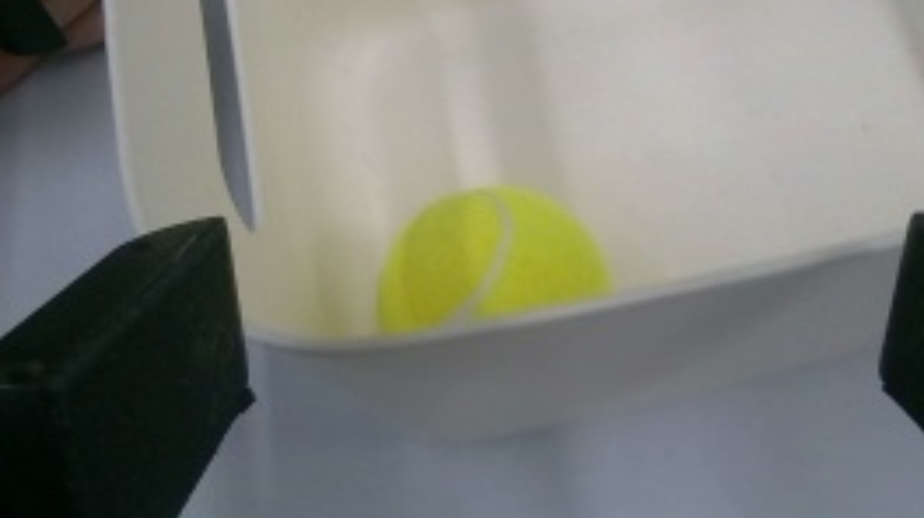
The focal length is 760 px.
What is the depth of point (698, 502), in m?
0.236
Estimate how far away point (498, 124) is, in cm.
28.3
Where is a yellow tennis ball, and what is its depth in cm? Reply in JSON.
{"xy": [491, 257], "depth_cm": 24.9}
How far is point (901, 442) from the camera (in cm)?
24.0
